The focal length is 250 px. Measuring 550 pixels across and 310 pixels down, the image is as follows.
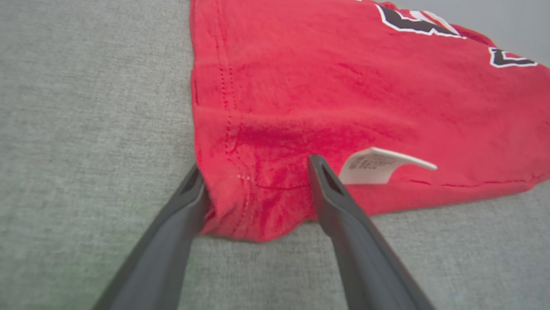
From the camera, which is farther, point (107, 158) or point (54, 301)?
point (107, 158)

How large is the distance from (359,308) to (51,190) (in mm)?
108

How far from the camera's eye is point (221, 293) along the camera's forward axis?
0.281 ft

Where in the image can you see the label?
(374, 164)

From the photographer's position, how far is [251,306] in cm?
8.7

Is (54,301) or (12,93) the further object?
(12,93)

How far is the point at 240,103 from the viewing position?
0.12 metres

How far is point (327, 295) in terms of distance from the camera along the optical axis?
0.10 m

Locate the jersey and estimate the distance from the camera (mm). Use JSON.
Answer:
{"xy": [349, 87], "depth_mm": 148}

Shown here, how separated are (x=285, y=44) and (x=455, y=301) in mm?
158

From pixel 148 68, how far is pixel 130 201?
0.237ft

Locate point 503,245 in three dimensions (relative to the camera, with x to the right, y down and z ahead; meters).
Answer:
(0.123, 0.049, 0.131)

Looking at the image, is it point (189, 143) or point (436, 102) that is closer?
point (189, 143)

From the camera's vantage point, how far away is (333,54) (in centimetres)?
15.3

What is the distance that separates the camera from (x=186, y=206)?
76 millimetres

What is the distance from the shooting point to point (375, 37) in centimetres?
17.5

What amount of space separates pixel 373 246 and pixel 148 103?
11.0 cm

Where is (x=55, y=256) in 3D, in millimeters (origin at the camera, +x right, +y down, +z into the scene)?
(-72, 33, 77)

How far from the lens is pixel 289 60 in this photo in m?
0.14
